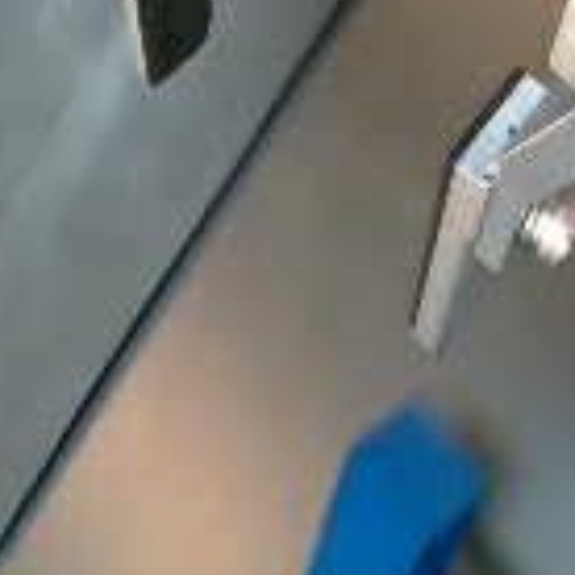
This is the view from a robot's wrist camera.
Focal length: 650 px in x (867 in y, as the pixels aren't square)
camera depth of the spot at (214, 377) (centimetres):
33.1
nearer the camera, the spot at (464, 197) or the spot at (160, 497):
spot at (464, 197)
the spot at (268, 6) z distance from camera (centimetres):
32.8
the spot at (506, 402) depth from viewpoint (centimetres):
26.4
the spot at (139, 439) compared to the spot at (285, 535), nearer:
spot at (285, 535)
